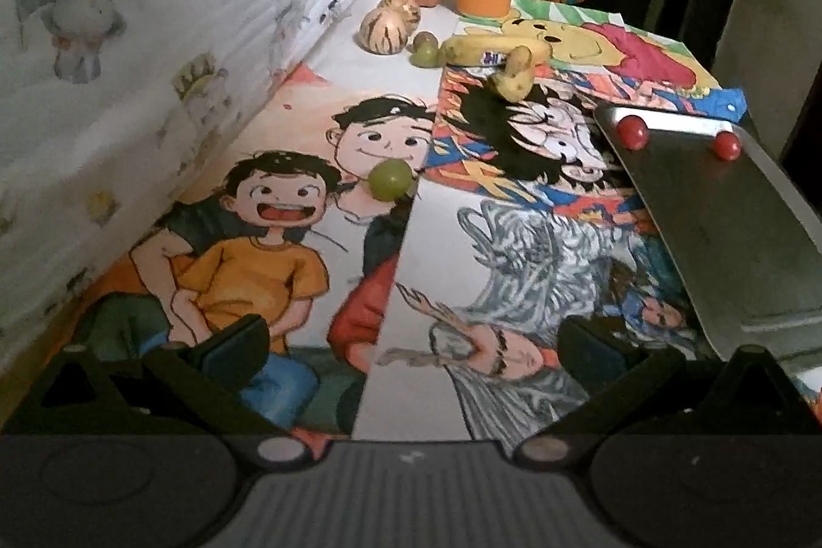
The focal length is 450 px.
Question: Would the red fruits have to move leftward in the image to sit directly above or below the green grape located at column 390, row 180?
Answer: Yes.

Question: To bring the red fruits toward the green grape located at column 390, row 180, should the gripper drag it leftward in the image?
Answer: Yes.

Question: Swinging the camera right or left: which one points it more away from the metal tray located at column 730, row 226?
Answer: Left.

